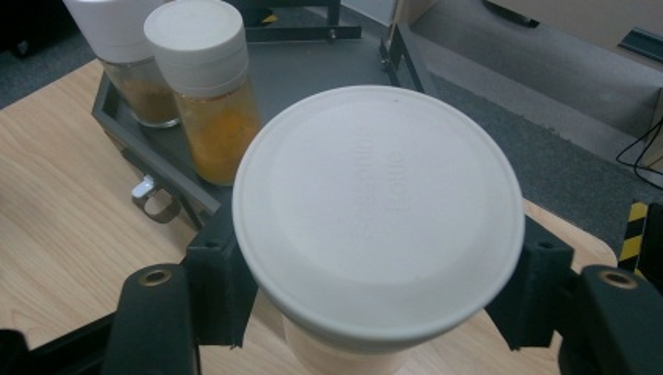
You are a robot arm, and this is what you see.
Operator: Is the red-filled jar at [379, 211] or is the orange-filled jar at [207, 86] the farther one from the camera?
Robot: the orange-filled jar
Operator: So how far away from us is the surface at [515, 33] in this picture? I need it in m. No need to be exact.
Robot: 1.70 meters
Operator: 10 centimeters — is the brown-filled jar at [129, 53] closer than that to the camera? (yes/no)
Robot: no
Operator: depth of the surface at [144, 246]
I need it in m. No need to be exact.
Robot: 0.37 meters
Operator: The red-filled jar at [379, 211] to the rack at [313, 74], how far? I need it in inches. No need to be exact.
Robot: 13 inches
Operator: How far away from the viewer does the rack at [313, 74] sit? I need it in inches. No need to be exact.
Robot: 14 inches
